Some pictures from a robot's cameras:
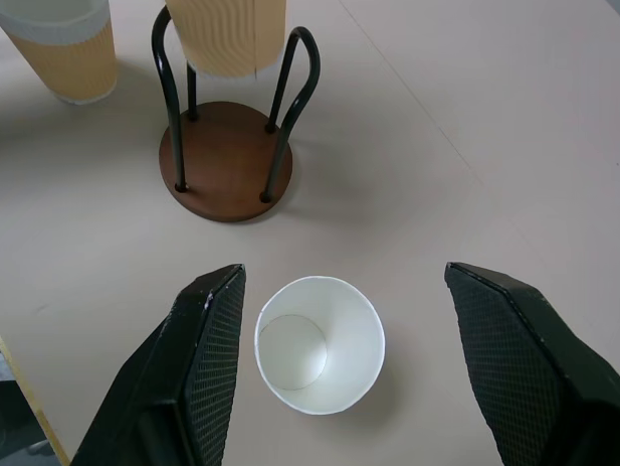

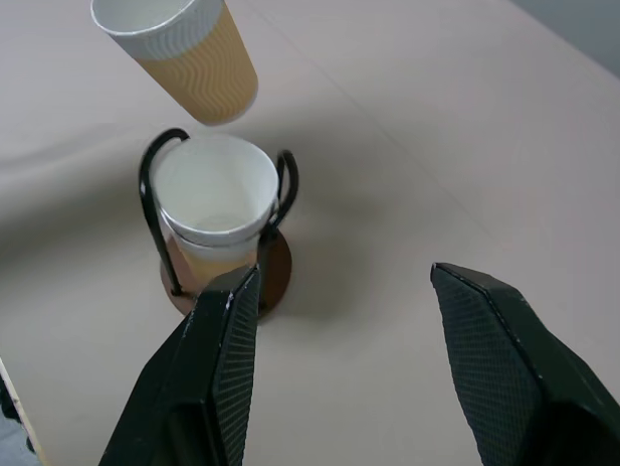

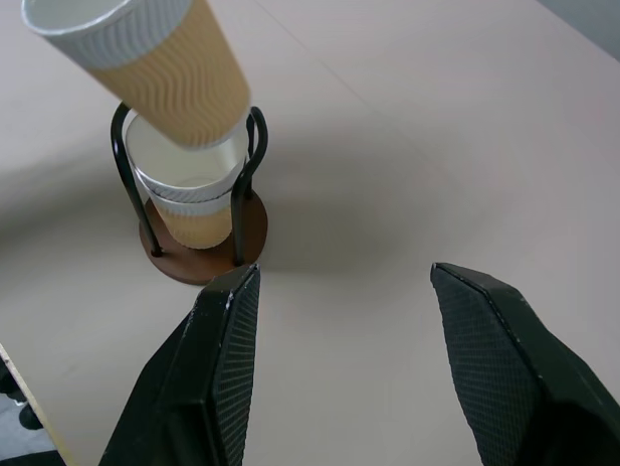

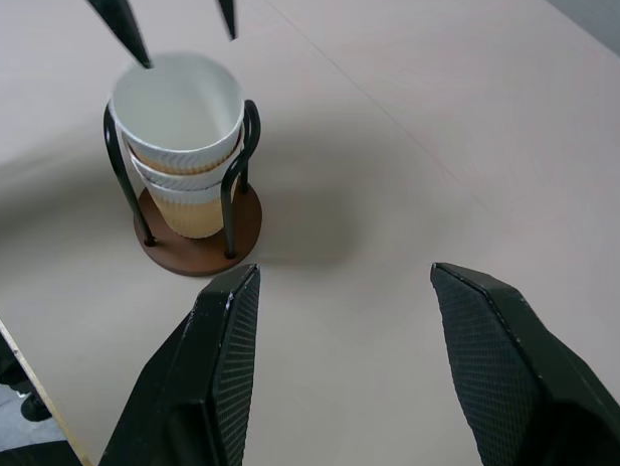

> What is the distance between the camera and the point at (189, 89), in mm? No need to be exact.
243 millimeters
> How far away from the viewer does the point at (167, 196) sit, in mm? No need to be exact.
257 millimeters
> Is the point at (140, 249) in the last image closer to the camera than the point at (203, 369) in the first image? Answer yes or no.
no
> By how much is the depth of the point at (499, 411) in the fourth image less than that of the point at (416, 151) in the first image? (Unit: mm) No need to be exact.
304 millimeters
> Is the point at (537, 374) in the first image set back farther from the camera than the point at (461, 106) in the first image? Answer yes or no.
no
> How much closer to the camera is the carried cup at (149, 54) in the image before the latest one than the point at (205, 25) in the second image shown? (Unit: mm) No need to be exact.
55 millimeters
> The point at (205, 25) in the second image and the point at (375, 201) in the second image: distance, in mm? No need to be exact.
226 millimeters
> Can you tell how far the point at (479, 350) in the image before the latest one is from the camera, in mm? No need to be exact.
77 millimeters
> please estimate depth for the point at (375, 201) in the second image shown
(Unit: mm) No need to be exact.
384 millimeters
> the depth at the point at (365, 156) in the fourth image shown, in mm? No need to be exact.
410 millimeters
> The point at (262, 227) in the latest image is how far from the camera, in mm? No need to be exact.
350 millimeters
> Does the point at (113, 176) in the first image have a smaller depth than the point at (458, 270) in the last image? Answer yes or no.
no
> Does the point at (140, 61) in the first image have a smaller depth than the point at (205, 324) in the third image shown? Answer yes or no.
no
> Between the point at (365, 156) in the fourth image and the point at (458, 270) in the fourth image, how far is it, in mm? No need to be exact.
330 millimeters
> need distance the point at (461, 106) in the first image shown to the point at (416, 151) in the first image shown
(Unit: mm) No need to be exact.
85 millimeters
